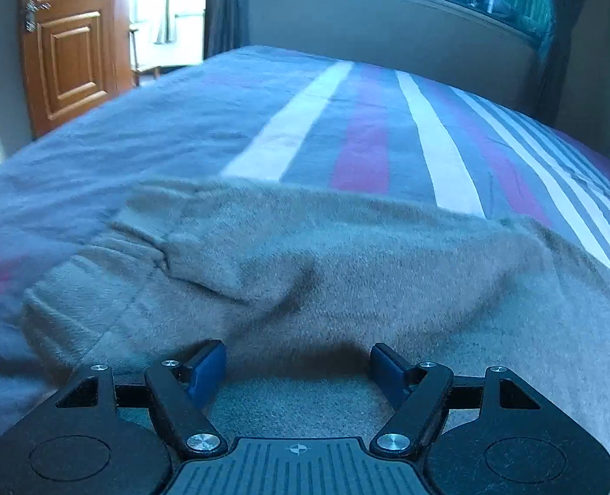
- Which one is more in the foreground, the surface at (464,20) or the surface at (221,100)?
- The surface at (221,100)
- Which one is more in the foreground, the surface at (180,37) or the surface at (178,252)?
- The surface at (178,252)
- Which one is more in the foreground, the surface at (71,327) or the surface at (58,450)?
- The surface at (58,450)
